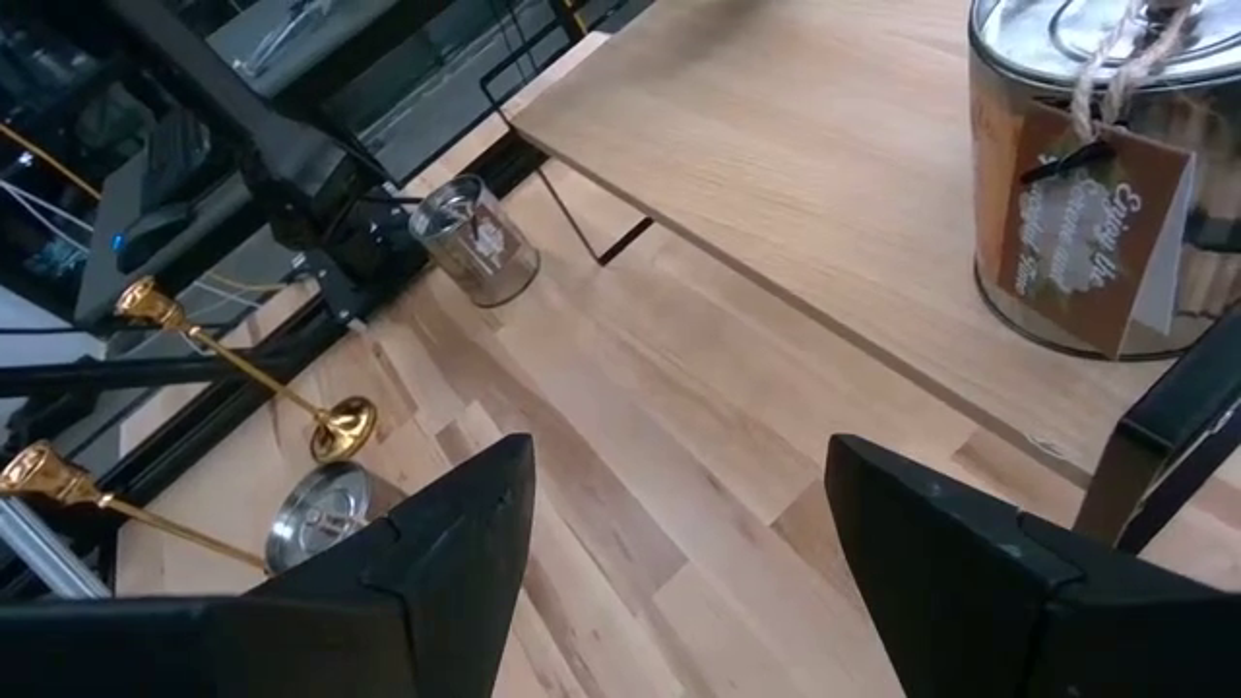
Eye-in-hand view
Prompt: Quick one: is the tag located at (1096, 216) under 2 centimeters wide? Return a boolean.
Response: false

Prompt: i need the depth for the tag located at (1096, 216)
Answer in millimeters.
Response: approx. 128 millimeters

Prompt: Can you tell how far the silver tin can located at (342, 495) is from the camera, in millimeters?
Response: approx. 369 millimeters

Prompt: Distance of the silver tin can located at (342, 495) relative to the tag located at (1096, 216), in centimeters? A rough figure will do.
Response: approx. 38 centimeters

